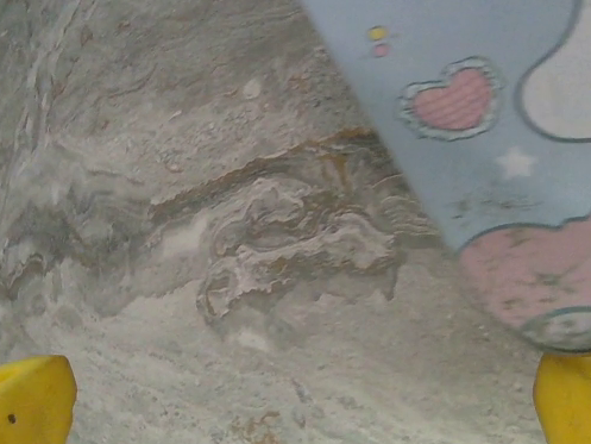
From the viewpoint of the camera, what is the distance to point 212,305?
0.223 m

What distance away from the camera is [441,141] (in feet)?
0.292

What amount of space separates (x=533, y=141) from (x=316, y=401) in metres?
0.139

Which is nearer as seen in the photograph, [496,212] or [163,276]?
[496,212]

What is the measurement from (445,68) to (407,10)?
0.053 feet

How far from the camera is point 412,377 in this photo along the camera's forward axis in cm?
16.5

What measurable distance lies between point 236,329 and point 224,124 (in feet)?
0.322

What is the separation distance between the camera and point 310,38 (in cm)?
20.3

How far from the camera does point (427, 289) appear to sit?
0.164 meters

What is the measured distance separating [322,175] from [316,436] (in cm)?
10.3

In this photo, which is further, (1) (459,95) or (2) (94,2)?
(2) (94,2)

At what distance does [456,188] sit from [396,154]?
1.4 centimetres

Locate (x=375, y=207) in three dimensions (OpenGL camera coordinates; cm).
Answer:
(3.0, 0.6, -17.8)

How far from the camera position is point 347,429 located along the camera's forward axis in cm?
17.7

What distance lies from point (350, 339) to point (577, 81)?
12.6 cm

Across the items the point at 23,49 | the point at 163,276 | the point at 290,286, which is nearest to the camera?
the point at 290,286

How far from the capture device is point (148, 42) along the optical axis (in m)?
0.272

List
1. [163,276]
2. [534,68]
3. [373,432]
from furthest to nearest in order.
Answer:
[163,276], [373,432], [534,68]

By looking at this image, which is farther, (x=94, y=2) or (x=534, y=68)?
(x=94, y=2)

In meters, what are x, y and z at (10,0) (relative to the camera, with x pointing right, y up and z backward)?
(-0.247, 0.192, -0.393)

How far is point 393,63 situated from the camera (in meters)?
0.096

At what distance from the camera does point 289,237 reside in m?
0.200

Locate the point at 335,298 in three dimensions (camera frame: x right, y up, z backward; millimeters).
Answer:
(16, -30, -185)
